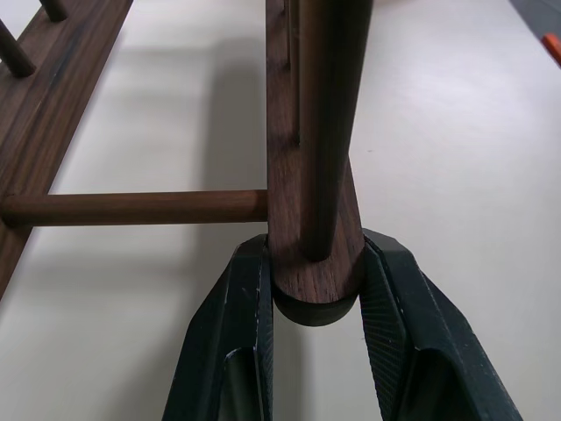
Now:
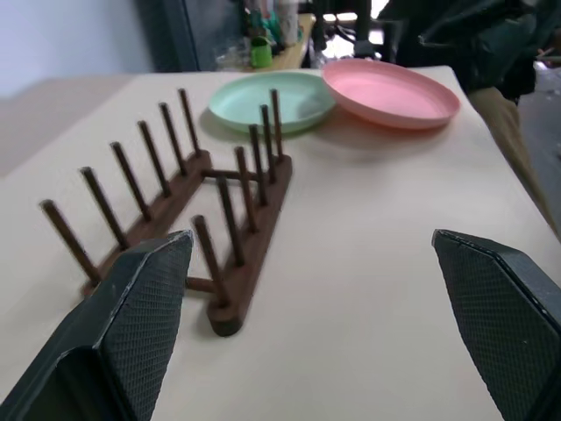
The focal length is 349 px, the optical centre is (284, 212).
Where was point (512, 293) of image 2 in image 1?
on the gripper
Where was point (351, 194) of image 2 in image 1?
hidden
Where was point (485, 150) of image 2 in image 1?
[495, 15]
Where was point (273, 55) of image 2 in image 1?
out of view
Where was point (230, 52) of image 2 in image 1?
out of view
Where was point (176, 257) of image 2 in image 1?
on the gripper
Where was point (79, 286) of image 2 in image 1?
out of view
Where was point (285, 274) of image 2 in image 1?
hidden
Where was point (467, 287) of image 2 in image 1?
on the gripper
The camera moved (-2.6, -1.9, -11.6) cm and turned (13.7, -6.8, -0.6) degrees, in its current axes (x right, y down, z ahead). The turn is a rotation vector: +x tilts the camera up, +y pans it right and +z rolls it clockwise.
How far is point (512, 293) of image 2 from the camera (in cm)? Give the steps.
In image 1: it moves with the camera, so can't triangulate
Depth by eye: about 6.8 cm
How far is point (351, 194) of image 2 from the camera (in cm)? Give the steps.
In image 1: hidden, so can't triangulate
Depth by eye: about 36.1 cm
